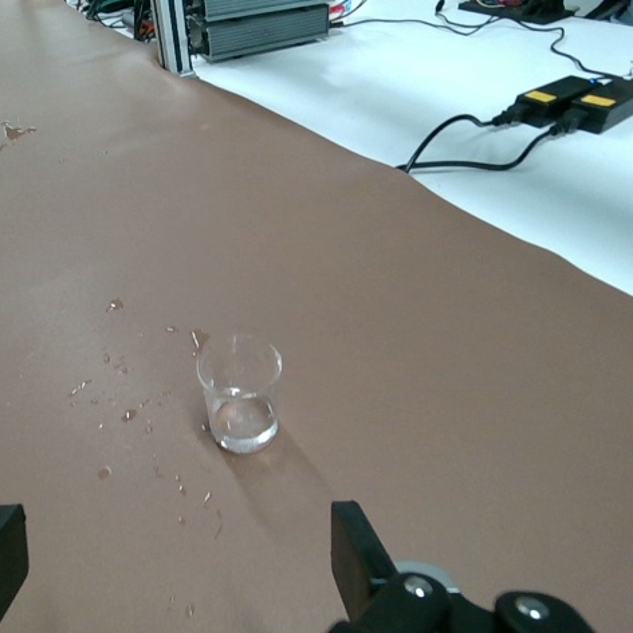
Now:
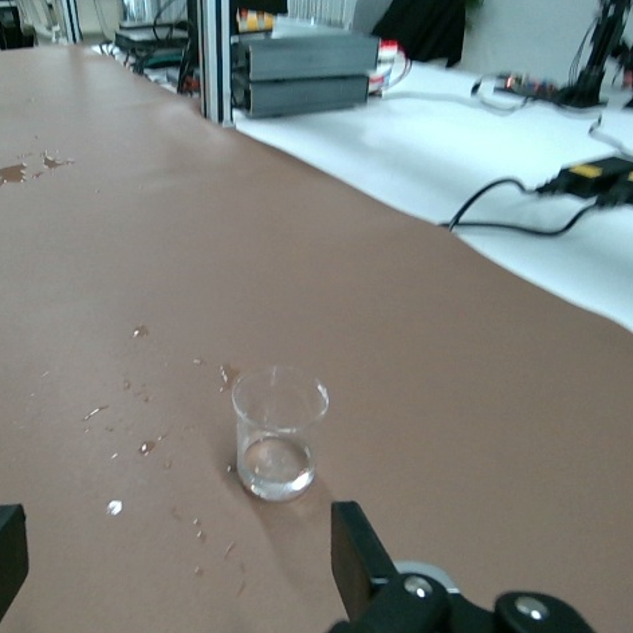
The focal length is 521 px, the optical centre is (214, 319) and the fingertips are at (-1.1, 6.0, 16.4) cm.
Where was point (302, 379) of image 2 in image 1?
[259, 346]
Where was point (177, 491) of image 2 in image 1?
[159, 452]
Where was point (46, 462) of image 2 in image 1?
[40, 437]
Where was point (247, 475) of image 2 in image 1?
[219, 433]
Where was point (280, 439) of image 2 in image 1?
[246, 399]
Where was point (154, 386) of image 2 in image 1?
[132, 357]
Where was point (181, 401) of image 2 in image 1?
[158, 369]
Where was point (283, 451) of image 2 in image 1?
[250, 408]
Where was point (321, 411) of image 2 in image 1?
[275, 375]
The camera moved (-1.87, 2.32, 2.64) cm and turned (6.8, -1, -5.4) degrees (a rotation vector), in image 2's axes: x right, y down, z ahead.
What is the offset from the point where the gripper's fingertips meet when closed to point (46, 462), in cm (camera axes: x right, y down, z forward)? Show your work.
Match in image 1: (40, 437)
Lens distortion: small
With the camera's turn undone = (40, 437) rotated by (-6.8, 1, 5.4) degrees = (31, 486)
Parallax in y = 486 - 462 = 24 px
Pixels from centre = 486 - 319 = 167 px
Depth = (focal length · move down - pixels from centre · move ahead) / parallax = (521 · 2.32 - 167 · 2.64) / 24 = (1208.72 - 440.88) / 24 = 767.84 / 24 = 32.0 cm
Right of the camera = (x - centre x) · depth / focal length = (46 - 214) · 32.0 / 521 = -10.3 cm
Down from the camera = (y - centre y) · depth / focal length = (462 - 319) · 32.0 / 521 = 8.8 cm
Offset = (right, down, depth) - fingertips = (-10.3, 8.8, 32.0) - (-1.1, 6.0, 16.4) = (-9.2, 2.8, 15.6) cm
Is that point where the fingertips would close? no
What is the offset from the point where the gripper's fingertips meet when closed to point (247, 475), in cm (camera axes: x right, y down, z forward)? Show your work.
Match in image 1: (219, 433)
Lens distortion: small
With the camera's turn undone = (219, 433) rotated by (-6.8, 1, 5.4) degrees = (214, 500)
Parallax in x = 214 - 247 = -33 px
Pixels from centre = 214 - 214 = 0 px
Depth = (focal length · move right - pixels from centre · move ahead) / parallax = (521 · (-1.87) - 0 · 2.64) / (-33) = (-974.27 - 0) / (-33) = -974.27 / (-33) = 29.5 cm
Right of the camera = (x - centre x) · depth / focal length = (247 - 214) · 29.5 / 521 = 1.9 cm
Down from the camera = (y - centre y) · depth / focal length = (475 - 319) · 29.5 / 521 = 8.8 cm
Offset = (right, down, depth) - fingertips = (1.9, 8.8, 29.5) - (-1.1, 6.0, 16.4) = (3.0, 2.8, 13.1) cm
Is that point where the fingertips would close? no
